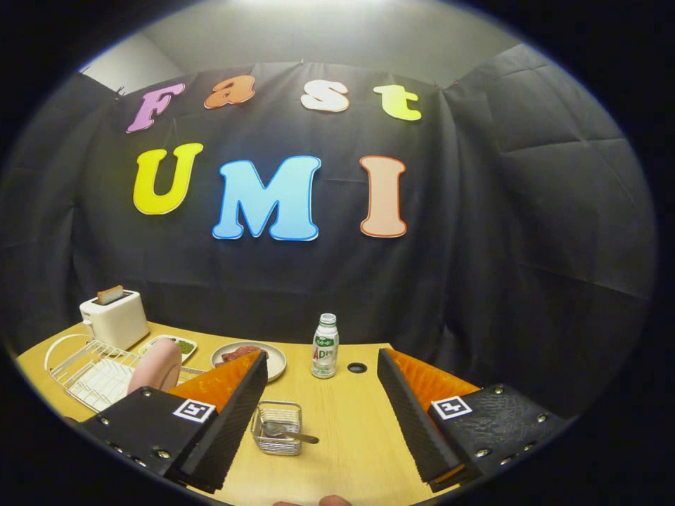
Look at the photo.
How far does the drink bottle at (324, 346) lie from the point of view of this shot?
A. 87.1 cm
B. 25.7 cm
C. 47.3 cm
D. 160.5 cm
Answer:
C
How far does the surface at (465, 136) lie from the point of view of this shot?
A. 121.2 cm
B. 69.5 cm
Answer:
B
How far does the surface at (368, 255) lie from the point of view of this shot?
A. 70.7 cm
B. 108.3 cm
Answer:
A
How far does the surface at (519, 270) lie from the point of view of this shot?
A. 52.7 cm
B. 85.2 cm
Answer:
A
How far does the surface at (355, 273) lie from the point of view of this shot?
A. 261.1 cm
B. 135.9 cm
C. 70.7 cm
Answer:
C
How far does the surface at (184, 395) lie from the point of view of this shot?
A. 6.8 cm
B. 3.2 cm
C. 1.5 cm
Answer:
A
